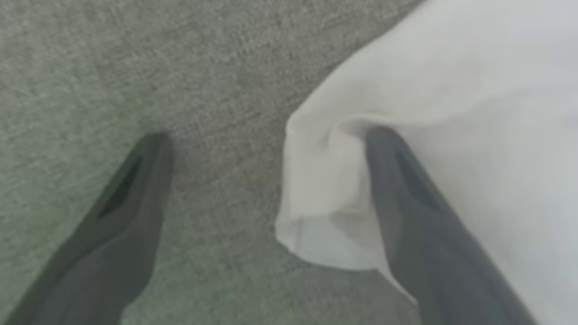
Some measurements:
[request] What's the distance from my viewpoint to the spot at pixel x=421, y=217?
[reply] 8cm
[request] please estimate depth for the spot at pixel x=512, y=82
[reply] 10cm
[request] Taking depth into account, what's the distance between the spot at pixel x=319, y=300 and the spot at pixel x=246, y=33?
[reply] 6cm
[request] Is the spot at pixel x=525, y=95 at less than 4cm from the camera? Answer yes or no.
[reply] no
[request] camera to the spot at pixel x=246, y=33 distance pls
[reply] 9cm
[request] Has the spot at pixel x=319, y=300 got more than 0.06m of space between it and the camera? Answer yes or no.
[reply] yes
